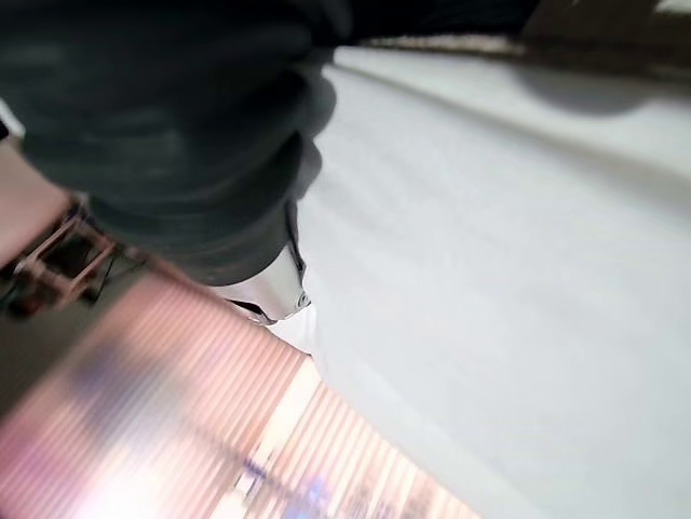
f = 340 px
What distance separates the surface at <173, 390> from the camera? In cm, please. 141.4 cm
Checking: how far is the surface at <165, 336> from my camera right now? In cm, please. 151.3 cm
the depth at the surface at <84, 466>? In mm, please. 1295 mm
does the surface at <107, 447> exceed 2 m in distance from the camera No
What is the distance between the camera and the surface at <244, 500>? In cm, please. 124.3 cm
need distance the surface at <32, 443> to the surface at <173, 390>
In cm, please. 55.9 cm
